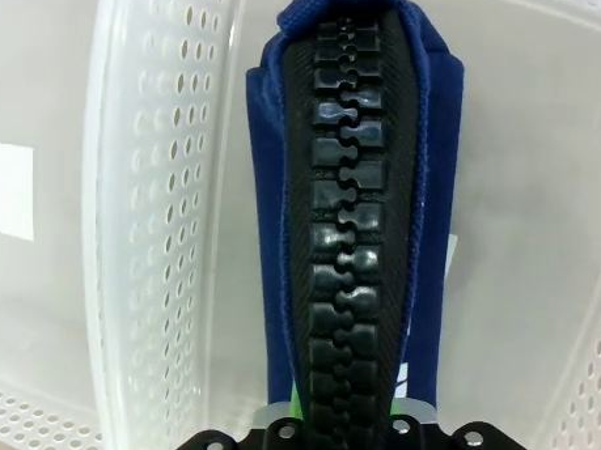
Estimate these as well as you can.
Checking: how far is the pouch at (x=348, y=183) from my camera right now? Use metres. Somewhere near 0.077 m.
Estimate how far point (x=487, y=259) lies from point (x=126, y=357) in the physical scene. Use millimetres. I get 152 mm.
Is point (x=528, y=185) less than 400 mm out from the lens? yes
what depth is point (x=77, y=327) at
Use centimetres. About 24.0 cm.
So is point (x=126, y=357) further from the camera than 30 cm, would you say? no
